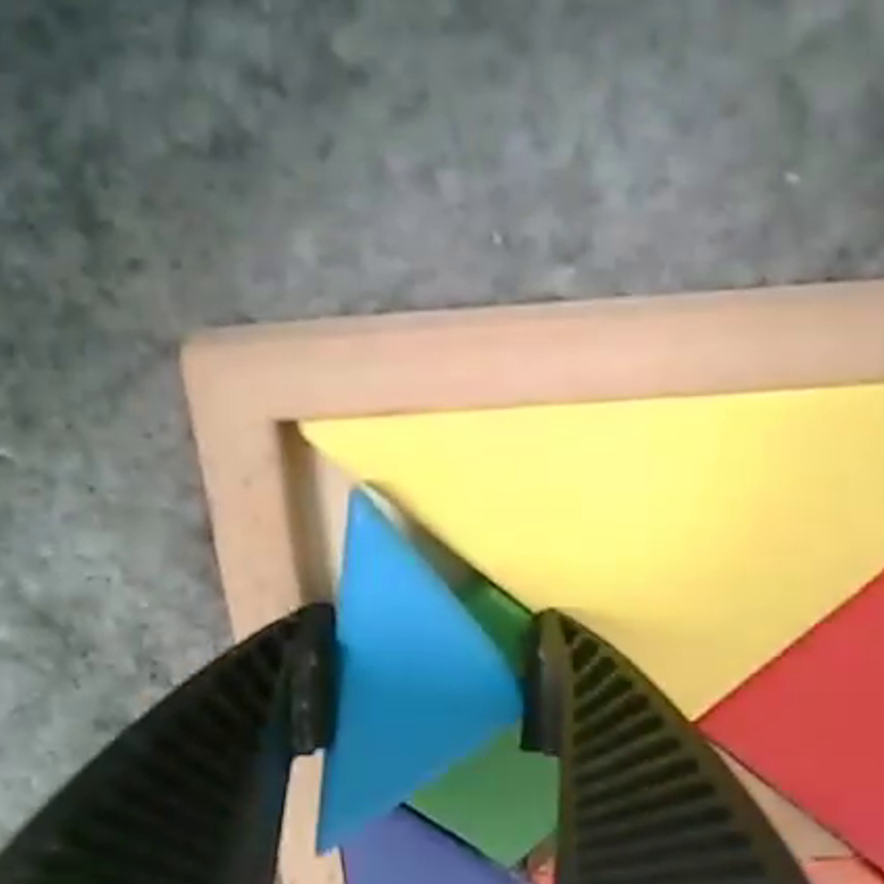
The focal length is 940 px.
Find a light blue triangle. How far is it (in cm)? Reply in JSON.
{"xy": [430, 689], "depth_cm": 11.7}
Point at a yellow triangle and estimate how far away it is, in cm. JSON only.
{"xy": [699, 526], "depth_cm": 12.1}
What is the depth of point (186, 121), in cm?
10.8
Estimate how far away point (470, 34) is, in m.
0.101
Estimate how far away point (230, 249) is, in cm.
11.4
